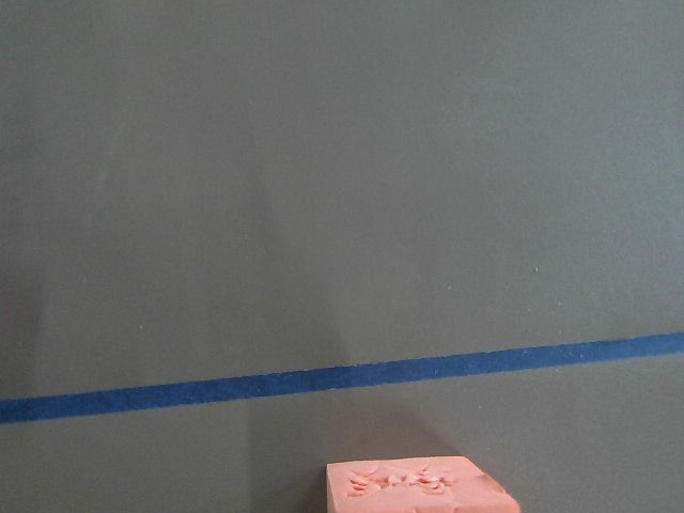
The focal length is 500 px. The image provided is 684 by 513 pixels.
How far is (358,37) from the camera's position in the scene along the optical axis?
23.9 cm

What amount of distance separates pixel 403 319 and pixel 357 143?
0.276 ft

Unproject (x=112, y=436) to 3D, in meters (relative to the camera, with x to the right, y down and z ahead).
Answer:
(-0.096, 0.074, 0.207)

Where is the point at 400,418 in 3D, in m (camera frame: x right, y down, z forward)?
(0.025, 0.070, 0.219)

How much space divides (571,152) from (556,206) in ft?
0.095

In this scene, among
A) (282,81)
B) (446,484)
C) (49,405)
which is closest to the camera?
(446,484)

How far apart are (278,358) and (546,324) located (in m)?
0.124

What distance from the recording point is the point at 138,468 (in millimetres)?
207

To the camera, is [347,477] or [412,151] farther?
[412,151]

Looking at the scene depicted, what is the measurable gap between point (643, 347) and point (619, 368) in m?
0.016

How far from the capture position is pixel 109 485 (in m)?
0.205

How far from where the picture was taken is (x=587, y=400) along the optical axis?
22.8 cm

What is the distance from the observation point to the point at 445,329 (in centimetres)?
22.6

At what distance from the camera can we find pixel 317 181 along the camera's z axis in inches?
9.02

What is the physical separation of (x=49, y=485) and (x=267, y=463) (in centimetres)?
8.9

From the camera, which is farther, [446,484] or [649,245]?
[649,245]

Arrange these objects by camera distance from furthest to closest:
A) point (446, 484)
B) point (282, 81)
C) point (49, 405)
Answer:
point (282, 81) > point (49, 405) > point (446, 484)

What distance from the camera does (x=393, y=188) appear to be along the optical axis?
0.761ft

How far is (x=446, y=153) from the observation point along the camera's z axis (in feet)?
0.776

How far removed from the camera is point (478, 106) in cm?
24.1

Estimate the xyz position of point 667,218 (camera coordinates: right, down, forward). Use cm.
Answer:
(15.9, -2.0, 24.3)
